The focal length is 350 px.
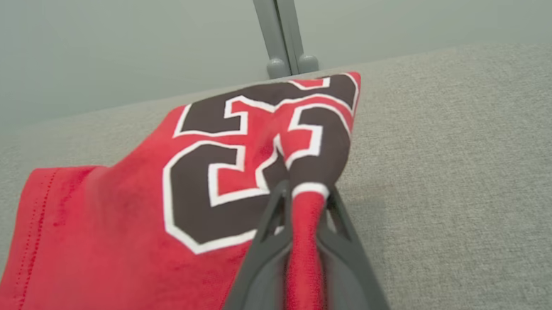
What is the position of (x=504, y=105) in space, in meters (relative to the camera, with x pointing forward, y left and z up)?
(0.257, -0.174, 0.038)

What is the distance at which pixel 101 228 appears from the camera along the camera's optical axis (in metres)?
0.166

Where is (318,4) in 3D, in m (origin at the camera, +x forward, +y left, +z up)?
(0.649, -0.079, 0.279)

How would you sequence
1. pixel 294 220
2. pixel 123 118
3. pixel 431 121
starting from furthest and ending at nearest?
pixel 123 118 > pixel 431 121 > pixel 294 220

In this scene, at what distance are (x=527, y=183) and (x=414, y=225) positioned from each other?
0.244ft

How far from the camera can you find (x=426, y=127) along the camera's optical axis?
256 millimetres

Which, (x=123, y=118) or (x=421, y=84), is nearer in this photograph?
(x=421, y=84)

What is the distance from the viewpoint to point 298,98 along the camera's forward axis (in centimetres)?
12.7

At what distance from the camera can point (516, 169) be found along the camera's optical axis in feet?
0.683

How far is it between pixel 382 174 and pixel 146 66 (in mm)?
665

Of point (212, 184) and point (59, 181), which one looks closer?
point (212, 184)

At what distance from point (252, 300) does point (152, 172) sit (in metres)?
0.086

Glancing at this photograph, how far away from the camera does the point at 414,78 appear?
12.58 inches

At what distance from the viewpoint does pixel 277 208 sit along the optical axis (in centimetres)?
8.9

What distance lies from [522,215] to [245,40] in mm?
619

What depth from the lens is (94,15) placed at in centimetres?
69.9

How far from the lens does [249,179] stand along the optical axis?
118 millimetres

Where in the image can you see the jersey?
[123,277]
